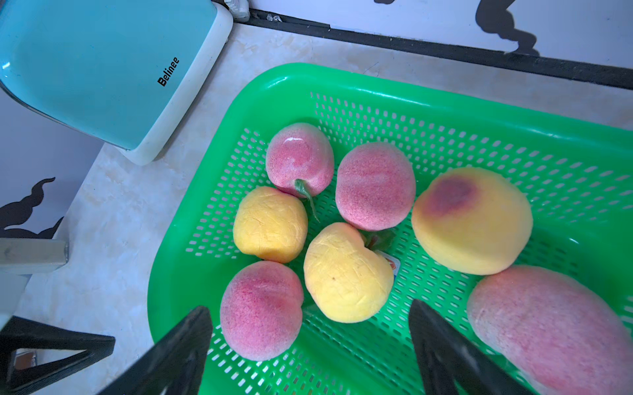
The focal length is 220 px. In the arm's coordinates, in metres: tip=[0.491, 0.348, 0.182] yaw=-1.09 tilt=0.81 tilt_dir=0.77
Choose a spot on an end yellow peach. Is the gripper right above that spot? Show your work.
End yellow peach: at (471, 217)
Where the gripper would land: (342, 296)
Error right in the picture: about 0.093 m
Error up in the picture: about 0.051 m
Picture right, in the arm's axes = (cos(yaw), sin(yaw)) = (cos(-1.09), sin(-1.09)) = (0.462, -0.887)
Picture up, in the arm's axes = (-sin(yaw), cos(yaw)) = (0.887, 0.462)
Move = error right * picture right + error up * picture up = 0.093 * (0.462, -0.887) + 0.051 * (0.887, 0.462) = (0.088, -0.059) m
New position = tip + move = (0.491, 0.348) + (0.088, -0.059) = (0.579, 0.289) m
Length of the move = sqrt(0.088^2 + (-0.059)^2) = 0.106 m
Lined up (within 0.02 m)? 0.106 >= 0.02, so no
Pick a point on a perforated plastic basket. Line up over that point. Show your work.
Perforated plastic basket: at (565, 159)
Where the gripper would land: (342, 296)
Error right in the picture: about 0.149 m
Error up in the picture: about 0.082 m
Picture right, in the arm's axes = (cos(yaw), sin(yaw)) = (cos(-1.09), sin(-1.09)) = (0.462, -0.887)
Picture up, in the arm's axes = (-sin(yaw), cos(yaw)) = (0.887, 0.462)
Move = error right * picture right + error up * picture up = 0.149 * (0.462, -0.887) + 0.082 * (0.887, 0.462) = (0.142, -0.094) m
New position = tip + move = (0.491, 0.348) + (0.142, -0.094) = (0.633, 0.254) m
Length of the move = sqrt(0.142^2 + (-0.094)^2) = 0.170 m
Lined up before the move (within 0.02 m)? 0.170 >= 0.02, so no
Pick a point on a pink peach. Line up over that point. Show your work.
Pink peach: at (374, 176)
Where the gripper would land: (342, 296)
Error right in the picture: about 0.031 m
Error up in the picture: about 0.085 m
Picture right, in the arm's axes = (cos(yaw), sin(yaw)) = (cos(-1.09), sin(-1.09)) = (0.462, -0.887)
Picture up, in the arm's axes = (-sin(yaw), cos(yaw)) = (0.887, 0.462)
Move = error right * picture right + error up * picture up = 0.031 * (0.462, -0.887) + 0.085 * (0.887, 0.462) = (0.090, 0.012) m
New position = tip + move = (0.491, 0.348) + (0.090, 0.012) = (0.581, 0.360) m
Length of the move = sqrt(0.090^2 + 0.012^2) = 0.091 m
Lined up before the move (within 0.02 m)? 0.091 >= 0.02, so no
